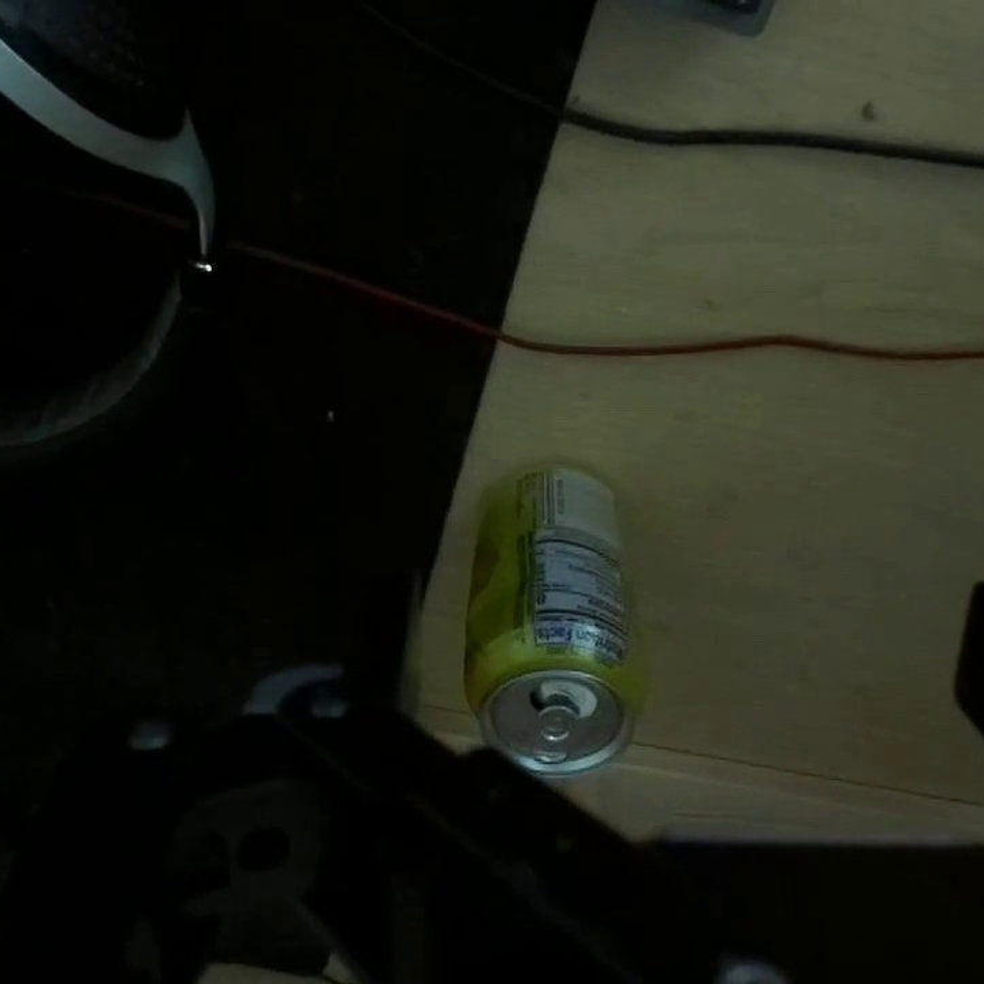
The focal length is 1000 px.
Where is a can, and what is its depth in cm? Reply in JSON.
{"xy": [552, 600], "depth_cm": 35.5}
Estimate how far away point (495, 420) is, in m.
0.426
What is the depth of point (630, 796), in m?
0.533
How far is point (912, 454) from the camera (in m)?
0.422
